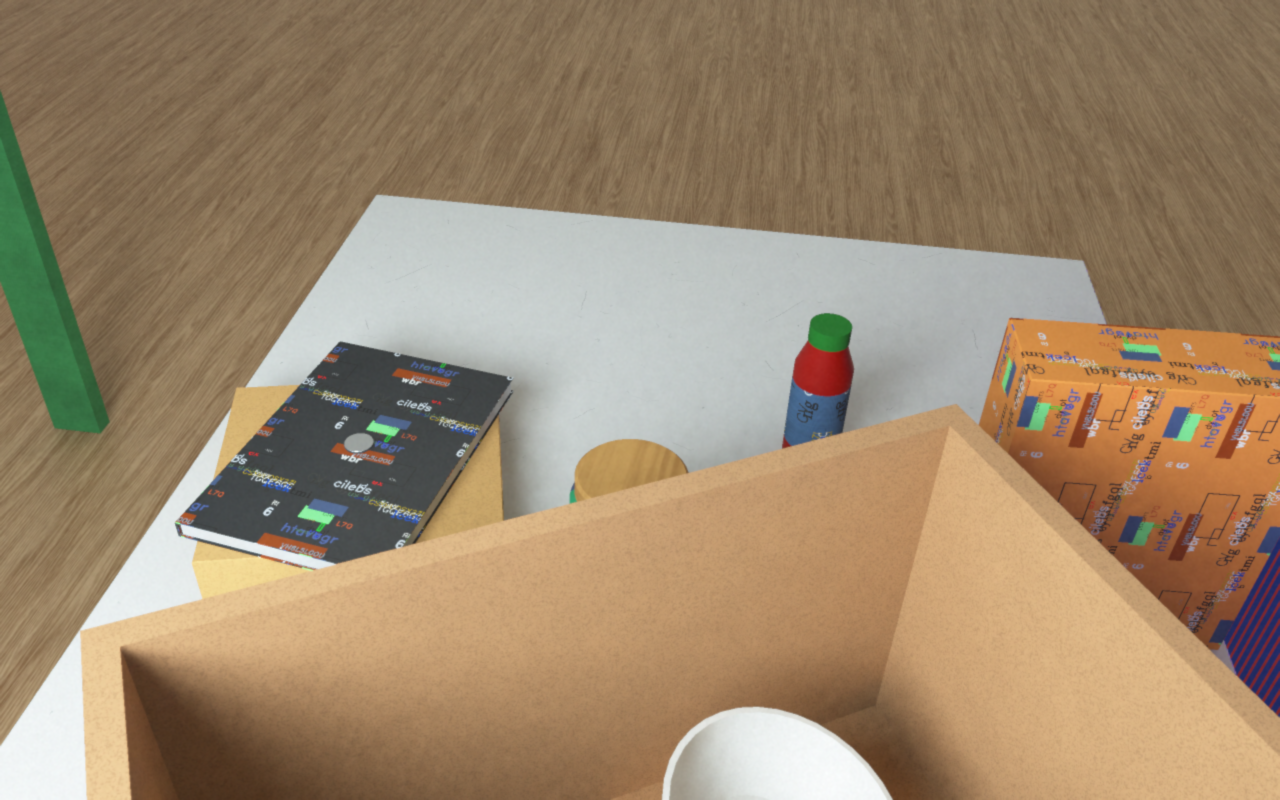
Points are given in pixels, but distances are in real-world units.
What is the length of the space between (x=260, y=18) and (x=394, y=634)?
3299mm

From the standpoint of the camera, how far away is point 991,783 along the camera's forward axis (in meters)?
0.57

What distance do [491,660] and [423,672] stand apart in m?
0.03

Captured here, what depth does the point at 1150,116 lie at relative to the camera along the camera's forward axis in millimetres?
2995

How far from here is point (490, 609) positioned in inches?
19.05

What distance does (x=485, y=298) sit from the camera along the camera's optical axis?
1015 mm

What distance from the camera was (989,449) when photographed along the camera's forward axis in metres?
0.52

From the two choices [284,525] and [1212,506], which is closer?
[1212,506]

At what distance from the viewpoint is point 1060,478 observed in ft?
2.10

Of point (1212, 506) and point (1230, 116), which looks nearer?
point (1212, 506)

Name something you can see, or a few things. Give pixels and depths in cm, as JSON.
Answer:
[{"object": "book", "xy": [337, 489], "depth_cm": 73.6}, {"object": "bottle", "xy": [820, 382], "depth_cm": 79.5}]

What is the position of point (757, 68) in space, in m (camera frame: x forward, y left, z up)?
(3.167, -0.335, 0.944)

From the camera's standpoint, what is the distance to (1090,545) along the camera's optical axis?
18.72 inches

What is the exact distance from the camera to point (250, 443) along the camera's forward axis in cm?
76.9

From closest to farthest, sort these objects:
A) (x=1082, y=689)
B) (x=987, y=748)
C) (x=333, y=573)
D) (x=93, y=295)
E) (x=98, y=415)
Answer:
(x=333, y=573), (x=1082, y=689), (x=987, y=748), (x=98, y=415), (x=93, y=295)

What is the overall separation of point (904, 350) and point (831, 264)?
0.491ft

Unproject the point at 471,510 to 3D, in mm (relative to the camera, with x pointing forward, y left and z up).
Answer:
(743, 113, -74)

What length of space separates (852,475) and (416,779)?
255 millimetres
